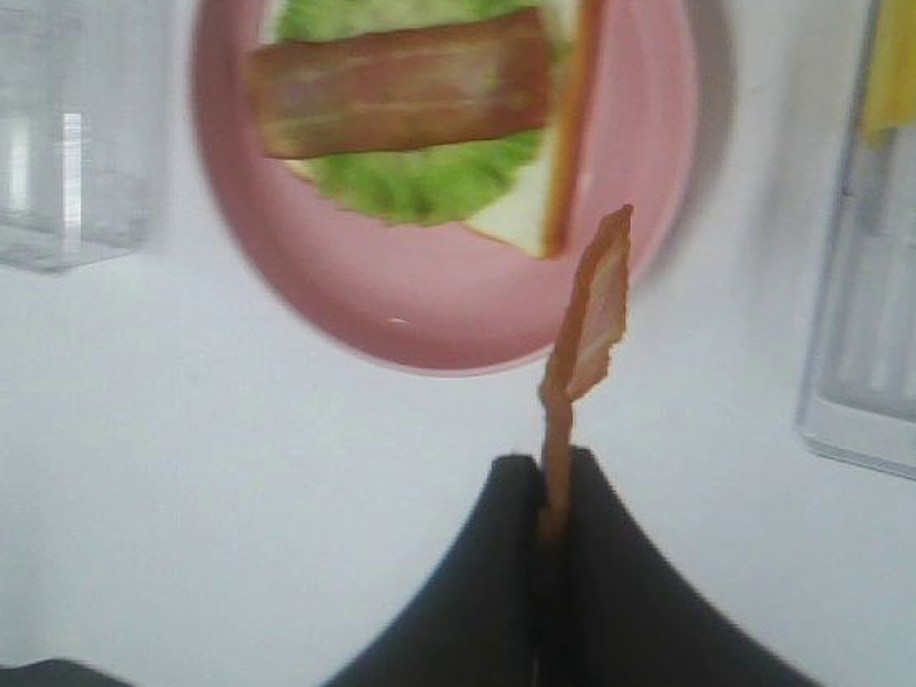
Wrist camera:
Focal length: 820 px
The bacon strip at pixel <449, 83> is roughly 0.043 metres across.
